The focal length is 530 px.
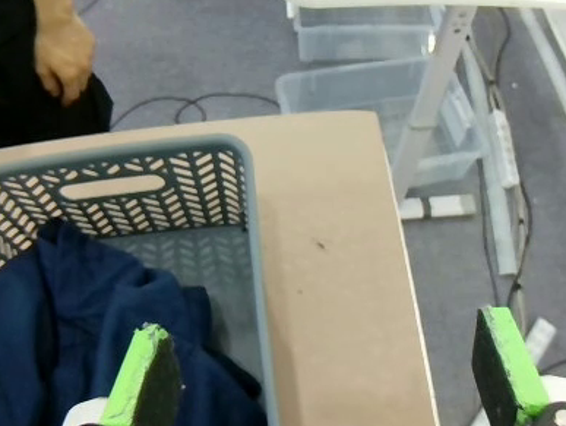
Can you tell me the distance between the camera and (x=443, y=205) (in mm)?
1465

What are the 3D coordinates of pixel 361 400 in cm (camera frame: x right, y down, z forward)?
(6.0, 14.7, 39.8)

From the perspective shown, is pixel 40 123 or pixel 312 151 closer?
pixel 312 151

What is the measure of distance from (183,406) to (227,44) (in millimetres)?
1615

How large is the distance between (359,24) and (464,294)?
918 millimetres

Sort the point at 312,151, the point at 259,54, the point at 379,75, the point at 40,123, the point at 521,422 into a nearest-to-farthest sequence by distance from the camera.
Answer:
the point at 521,422
the point at 312,151
the point at 40,123
the point at 379,75
the point at 259,54

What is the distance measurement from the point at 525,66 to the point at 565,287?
823 mm

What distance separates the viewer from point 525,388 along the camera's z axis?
9.5cm

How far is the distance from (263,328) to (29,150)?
356 mm

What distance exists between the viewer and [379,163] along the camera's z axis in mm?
491

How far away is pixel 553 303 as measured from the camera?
4.399ft

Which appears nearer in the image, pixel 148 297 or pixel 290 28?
pixel 148 297

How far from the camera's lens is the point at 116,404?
0.107 m

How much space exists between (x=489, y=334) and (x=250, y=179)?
0.241 m

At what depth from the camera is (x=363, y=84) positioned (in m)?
1.544

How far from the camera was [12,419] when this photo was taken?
11.24 inches

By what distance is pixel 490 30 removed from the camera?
5.859 feet

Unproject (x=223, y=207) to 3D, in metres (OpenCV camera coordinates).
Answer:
(-0.049, -0.005, 0.437)

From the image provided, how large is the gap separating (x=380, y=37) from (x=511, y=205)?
0.672 metres

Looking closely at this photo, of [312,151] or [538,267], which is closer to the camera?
[312,151]

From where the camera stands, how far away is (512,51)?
1.745 meters

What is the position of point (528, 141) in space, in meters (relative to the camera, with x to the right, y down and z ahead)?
(0.782, -0.232, 1.574)

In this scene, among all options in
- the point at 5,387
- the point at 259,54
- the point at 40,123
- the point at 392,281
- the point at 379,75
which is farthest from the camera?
the point at 259,54
